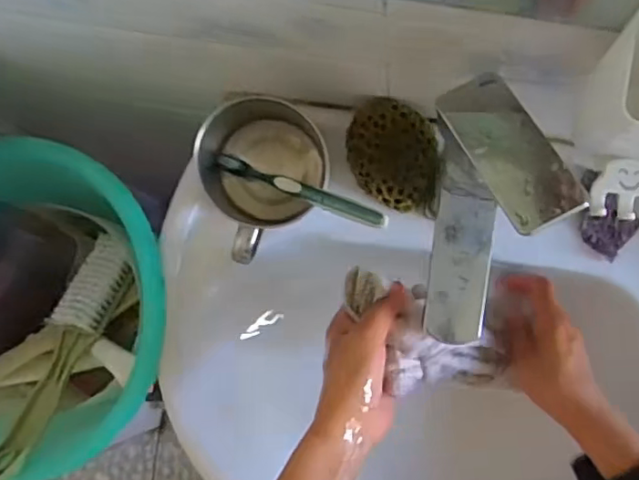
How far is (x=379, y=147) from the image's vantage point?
1.558ft

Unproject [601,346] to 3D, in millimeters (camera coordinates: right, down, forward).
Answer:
(259, 97, 470)

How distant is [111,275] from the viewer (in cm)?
58.0

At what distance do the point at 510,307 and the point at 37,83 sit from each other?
51.3 centimetres

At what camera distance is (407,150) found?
47.2 centimetres

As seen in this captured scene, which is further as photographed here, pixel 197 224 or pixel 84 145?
pixel 84 145

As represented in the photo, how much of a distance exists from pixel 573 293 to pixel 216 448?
0.347 metres

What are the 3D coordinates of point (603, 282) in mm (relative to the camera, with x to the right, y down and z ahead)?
(258, 37, 467)

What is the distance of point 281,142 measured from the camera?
1.716 feet

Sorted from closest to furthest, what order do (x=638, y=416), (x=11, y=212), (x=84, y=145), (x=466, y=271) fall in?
1. (x=466, y=271)
2. (x=638, y=416)
3. (x=11, y=212)
4. (x=84, y=145)

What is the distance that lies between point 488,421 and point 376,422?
0.715ft

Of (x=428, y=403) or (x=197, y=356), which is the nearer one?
(x=197, y=356)

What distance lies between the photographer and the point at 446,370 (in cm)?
44.0

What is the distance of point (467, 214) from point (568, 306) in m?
0.184

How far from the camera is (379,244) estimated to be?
508 mm

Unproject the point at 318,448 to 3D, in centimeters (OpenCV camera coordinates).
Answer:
(0.1, 13.3, 35.6)

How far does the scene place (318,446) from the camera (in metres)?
0.357

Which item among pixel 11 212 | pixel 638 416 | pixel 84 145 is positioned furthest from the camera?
pixel 84 145

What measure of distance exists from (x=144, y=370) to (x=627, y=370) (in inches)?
16.73

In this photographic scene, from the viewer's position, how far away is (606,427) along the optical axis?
0.372 metres

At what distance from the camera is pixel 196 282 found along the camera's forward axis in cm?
51.2

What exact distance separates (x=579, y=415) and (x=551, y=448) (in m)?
0.118

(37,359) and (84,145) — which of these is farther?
(84,145)
